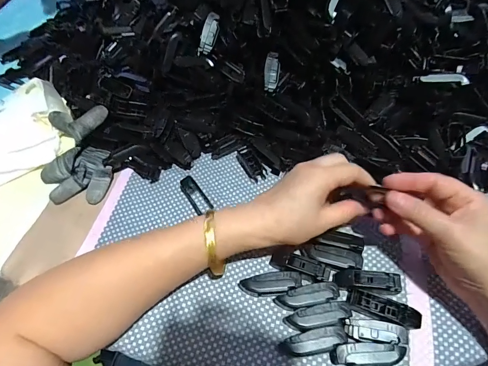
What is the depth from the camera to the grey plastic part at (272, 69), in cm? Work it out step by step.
Edge pixels: (272, 51), (272, 92)
Actual size across the view ≈ 4.6 cm
Apparent size = 92 − 51 = 41 px
Focal length ≈ 310 px
Depth = focal length × actual size / apparent size = 310 × 4.6 / 41 = 34.8 cm
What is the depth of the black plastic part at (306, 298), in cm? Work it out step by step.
Edge pixels: (275, 303), (338, 288)
Actual size across the view ≈ 5.8 cm
Apparent size = √((338 − 275)² + (303 − 288)²) = 65 px
Depth = focal length × actual size / apparent size = 310 × 5.8 / 65 = 27.7 cm
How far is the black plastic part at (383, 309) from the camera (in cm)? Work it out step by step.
Edge pixels: (347, 297), (421, 321)
Actual size across the view ≈ 6.7 cm
Apparent size = √((421 − 347)² + (321 − 297)²) = 78 px
Depth = focal length × actual size / apparent size = 310 × 6.7 / 78 = 26.6 cm
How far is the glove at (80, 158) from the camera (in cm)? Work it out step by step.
Edge pixels: (94, 106), (93, 204)
Actual size across the view ≈ 11.6 cm
Apparent size = √((94 − 93)² + (204 − 106)²) = 98 px
Depth = focal length × actual size / apparent size = 310 × 11.6 / 98 = 36.7 cm
